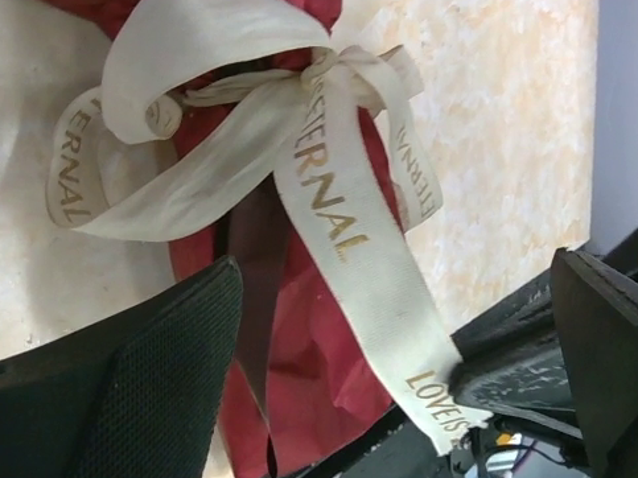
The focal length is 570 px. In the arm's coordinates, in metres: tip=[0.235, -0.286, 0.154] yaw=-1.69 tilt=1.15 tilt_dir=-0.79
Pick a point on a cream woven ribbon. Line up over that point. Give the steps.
Cream woven ribbon: at (209, 23)
Spot straight below the gripper: (329, 254)
Error right in the image: about -0.033 m
Error up in the image: about 0.060 m
Image right, in the arm's axes = (cos(yaw), sin(yaw)) = (cos(-1.69), sin(-1.69)) = (-0.119, -0.993)
Image up, in the arm's axes = (-sin(yaw), cos(yaw)) = (0.993, -0.119)
Move = error right * image right + error up * image up = -0.033 * (-0.119, -0.993) + 0.060 * (0.993, -0.119) = (0.064, 0.026) m
Goal = tip + move = (0.235, -0.286) + (0.064, 0.026) = (0.299, -0.260) m
Length of the move = sqrt(0.064^2 + 0.026^2) = 0.069 m
Lined up before moving (within 0.02 m)? 0.069 >= 0.02, so no
